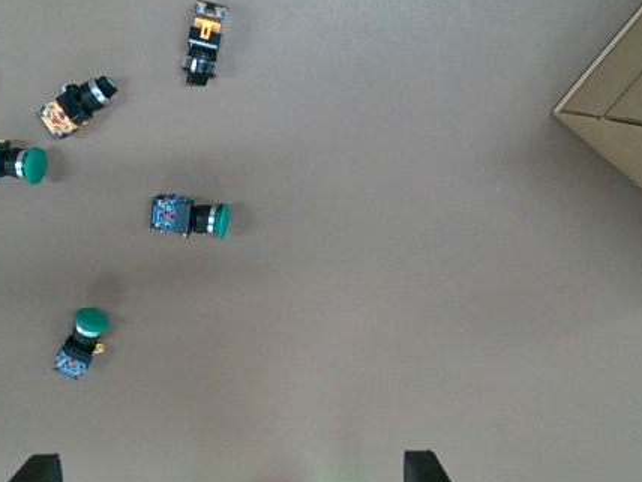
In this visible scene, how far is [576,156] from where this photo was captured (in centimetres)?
63.4

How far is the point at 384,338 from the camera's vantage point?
0.679 metres

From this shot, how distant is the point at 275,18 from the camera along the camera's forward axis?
0.567 meters

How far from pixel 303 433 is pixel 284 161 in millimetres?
334

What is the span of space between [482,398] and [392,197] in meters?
0.276

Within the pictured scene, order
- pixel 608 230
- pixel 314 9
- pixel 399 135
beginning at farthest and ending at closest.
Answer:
pixel 608 230
pixel 399 135
pixel 314 9

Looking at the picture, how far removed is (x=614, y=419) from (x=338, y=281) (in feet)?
1.282

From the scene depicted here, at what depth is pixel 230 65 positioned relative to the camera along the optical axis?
0.576 m

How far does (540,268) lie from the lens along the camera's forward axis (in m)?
0.669

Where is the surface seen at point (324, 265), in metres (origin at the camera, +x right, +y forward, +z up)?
(0.003, 0.647, -0.027)

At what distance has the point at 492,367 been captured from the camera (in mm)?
701

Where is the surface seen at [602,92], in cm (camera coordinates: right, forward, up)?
(25.8, 55.8, 13.7)

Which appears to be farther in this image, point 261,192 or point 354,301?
point 354,301

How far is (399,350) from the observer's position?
685 millimetres

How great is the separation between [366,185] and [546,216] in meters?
0.201

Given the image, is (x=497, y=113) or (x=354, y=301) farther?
(x=354, y=301)

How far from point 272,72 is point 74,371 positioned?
1.283 ft

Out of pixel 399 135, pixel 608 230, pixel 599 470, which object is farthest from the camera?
pixel 599 470

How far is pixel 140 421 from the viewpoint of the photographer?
0.687 m

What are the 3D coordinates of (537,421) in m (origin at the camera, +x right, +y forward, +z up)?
(0.264, 0.728, -0.220)

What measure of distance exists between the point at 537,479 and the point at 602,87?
1.591 ft

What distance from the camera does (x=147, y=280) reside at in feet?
2.084

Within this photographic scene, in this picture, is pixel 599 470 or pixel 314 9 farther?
pixel 599 470
